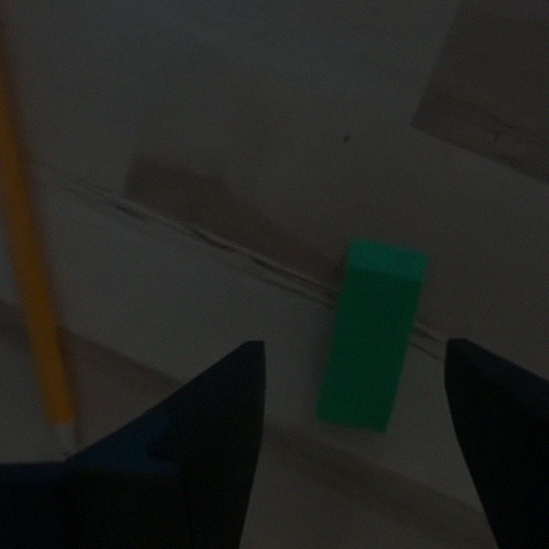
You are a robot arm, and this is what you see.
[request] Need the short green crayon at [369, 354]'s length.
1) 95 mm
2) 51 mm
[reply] 2
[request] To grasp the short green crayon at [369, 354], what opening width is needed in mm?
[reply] 20 mm
